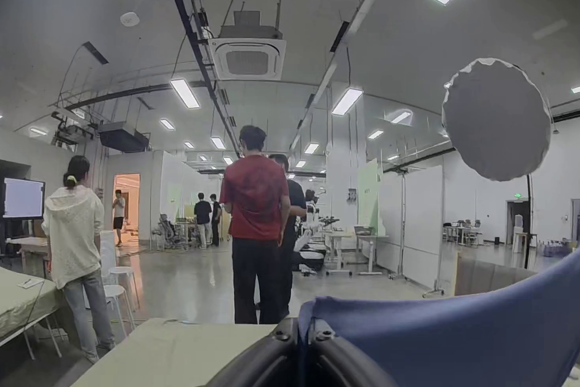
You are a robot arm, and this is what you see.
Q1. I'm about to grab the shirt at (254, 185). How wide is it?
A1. 0.42 m

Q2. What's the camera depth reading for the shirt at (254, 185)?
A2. 1.47 m

